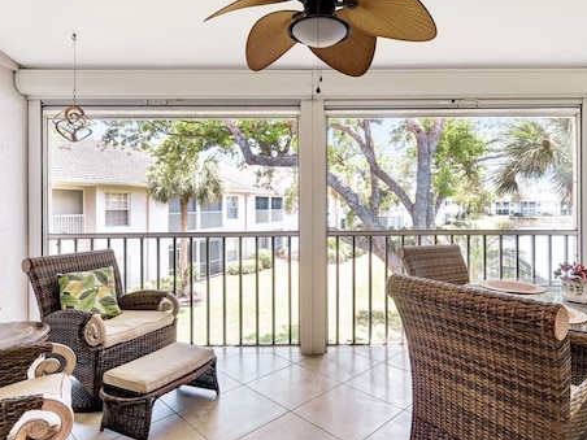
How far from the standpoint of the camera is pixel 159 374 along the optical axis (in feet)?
6.07

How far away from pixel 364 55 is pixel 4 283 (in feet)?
10.1

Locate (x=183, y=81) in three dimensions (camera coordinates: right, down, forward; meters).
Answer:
(-0.88, -1.13, 2.77)

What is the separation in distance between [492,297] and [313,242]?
1.94 m

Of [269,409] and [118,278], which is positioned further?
[118,278]

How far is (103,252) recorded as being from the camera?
262cm

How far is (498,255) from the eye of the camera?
3.00 metres

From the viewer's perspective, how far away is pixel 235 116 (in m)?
2.90

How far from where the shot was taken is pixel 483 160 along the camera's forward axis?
115 inches

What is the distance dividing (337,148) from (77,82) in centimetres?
222

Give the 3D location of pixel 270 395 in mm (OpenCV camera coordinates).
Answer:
(-140, 1150, 2181)

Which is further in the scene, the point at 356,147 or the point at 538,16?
the point at 356,147

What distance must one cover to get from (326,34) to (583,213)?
2.79 metres

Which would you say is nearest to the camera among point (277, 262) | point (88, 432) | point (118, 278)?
point (88, 432)

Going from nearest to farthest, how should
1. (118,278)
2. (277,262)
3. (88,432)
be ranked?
(88,432) → (118,278) → (277,262)

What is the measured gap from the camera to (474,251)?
3051mm

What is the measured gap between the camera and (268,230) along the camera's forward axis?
3021 millimetres

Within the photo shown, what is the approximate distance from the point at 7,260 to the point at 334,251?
2.63 m

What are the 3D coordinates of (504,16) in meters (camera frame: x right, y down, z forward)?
(1.33, -1.28, 2.01)

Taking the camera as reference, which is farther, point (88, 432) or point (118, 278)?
point (118, 278)

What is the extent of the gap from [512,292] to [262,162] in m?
2.16

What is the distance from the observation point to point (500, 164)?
2893 mm

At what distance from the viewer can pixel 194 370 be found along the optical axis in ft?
6.63
